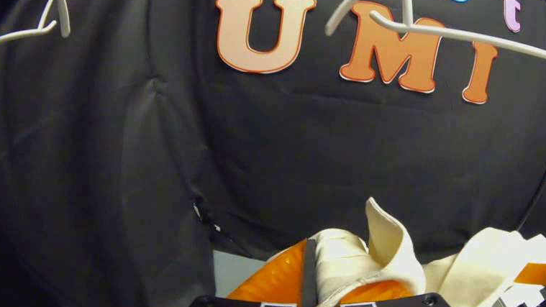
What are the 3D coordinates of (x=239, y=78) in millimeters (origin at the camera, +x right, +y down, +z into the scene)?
(-117, -278, 720)

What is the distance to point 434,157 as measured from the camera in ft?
2.38

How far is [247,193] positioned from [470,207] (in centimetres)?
106.5

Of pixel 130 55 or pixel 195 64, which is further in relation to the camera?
pixel 195 64

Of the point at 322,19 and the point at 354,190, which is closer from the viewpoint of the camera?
the point at 322,19

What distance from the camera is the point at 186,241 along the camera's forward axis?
35.28 inches

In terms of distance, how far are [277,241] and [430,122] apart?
89.6 cm

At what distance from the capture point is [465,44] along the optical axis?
50.5 cm

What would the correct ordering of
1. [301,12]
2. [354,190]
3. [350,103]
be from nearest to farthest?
[301,12]
[350,103]
[354,190]

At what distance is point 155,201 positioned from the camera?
765 millimetres

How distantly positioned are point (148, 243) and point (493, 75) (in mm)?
1459

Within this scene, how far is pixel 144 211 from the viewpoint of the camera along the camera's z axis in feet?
2.33

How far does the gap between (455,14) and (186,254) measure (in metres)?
1.53

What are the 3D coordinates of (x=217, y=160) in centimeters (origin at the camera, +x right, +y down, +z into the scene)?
(-21.7, 3.4, 88.0)

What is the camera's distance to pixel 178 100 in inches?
30.84

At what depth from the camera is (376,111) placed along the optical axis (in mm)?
700

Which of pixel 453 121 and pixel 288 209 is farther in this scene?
pixel 288 209

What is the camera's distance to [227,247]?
1122 mm

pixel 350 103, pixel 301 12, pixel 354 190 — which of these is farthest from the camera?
pixel 354 190

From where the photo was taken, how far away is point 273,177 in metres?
0.88

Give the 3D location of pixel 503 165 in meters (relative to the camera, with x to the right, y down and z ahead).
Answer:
(1.009, 0.095, 0.636)

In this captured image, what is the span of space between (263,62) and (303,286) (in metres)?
0.71

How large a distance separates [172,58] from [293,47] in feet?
1.42
